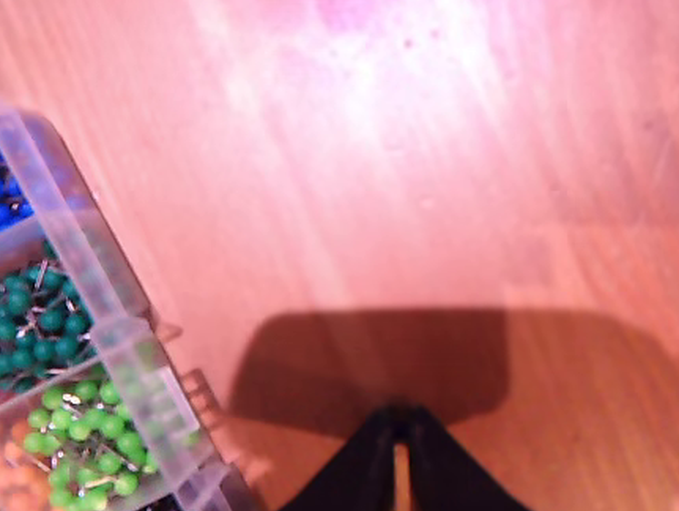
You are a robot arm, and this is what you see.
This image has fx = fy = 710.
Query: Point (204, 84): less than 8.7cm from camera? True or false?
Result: false
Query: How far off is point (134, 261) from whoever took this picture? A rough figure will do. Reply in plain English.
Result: The camera is 14cm from point (134, 261).
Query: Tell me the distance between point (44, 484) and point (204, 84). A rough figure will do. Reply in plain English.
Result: The distance is about 8cm.
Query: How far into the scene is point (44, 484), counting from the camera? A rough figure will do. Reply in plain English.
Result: That's 13cm.
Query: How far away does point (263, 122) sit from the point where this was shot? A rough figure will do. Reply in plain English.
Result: 13cm or so.
